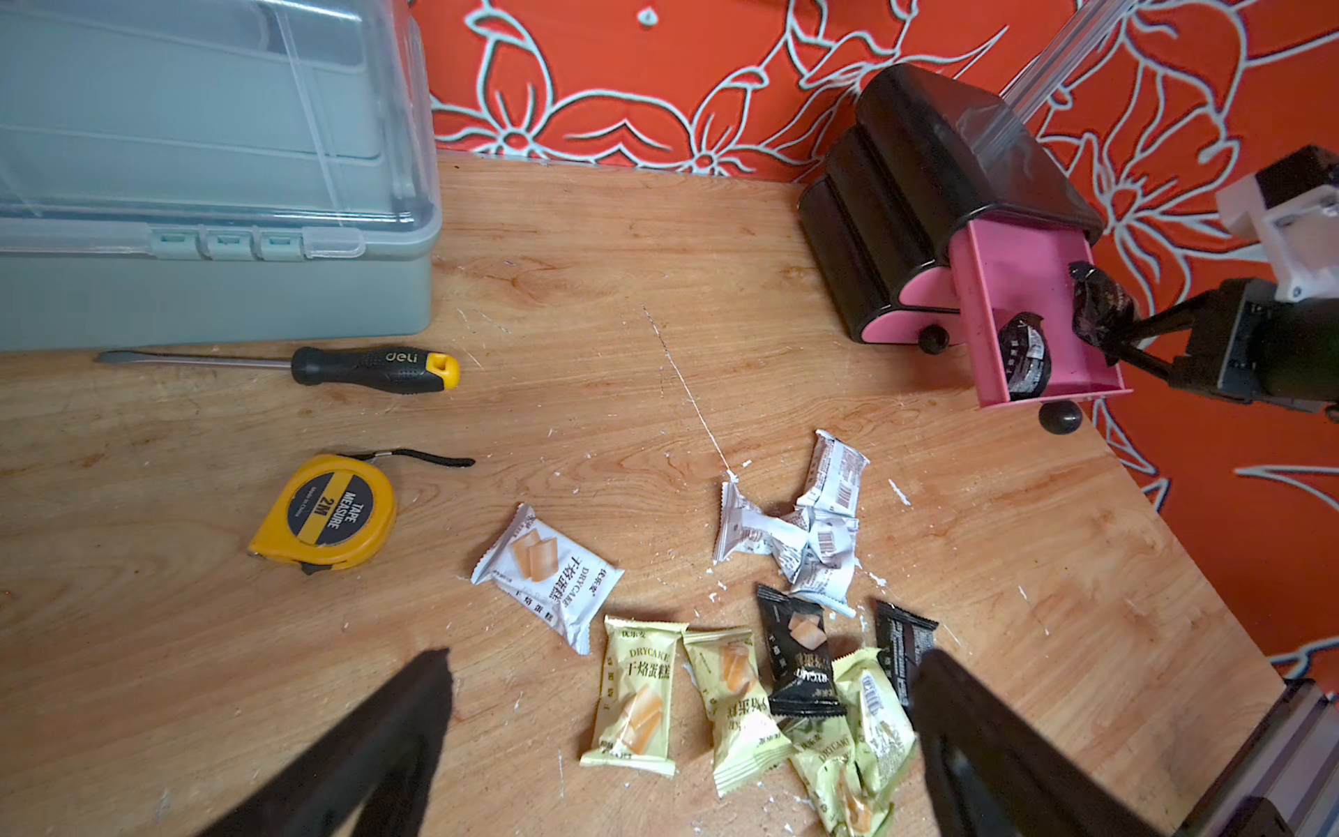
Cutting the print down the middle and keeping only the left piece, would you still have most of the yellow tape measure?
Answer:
Yes
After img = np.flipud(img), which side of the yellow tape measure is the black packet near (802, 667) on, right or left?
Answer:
Right
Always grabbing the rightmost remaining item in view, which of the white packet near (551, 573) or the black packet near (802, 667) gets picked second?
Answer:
The white packet
